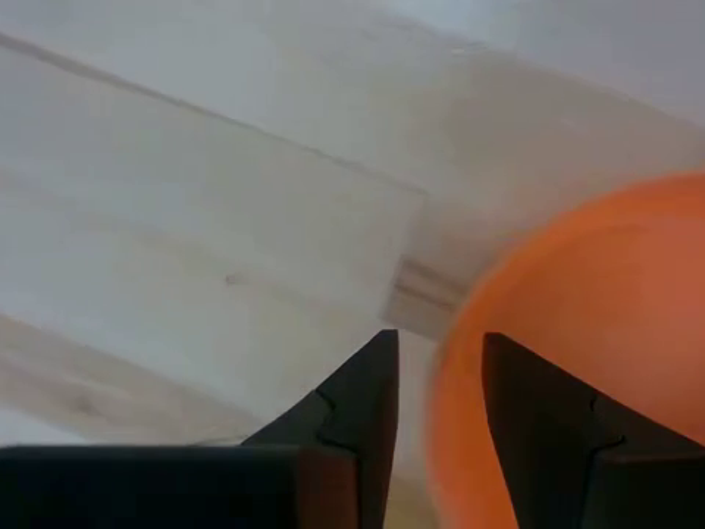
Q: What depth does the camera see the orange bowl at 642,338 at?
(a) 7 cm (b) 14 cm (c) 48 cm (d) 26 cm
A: b
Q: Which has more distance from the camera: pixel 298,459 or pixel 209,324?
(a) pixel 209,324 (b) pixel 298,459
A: a
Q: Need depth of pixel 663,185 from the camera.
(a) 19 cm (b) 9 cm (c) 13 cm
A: c
